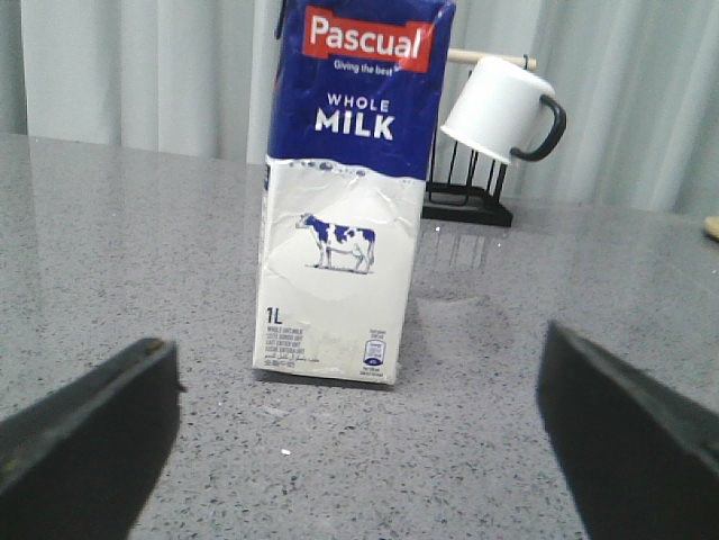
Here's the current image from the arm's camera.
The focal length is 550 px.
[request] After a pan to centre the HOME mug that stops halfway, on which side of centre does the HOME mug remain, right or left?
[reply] Right.
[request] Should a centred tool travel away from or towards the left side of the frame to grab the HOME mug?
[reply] Away from.
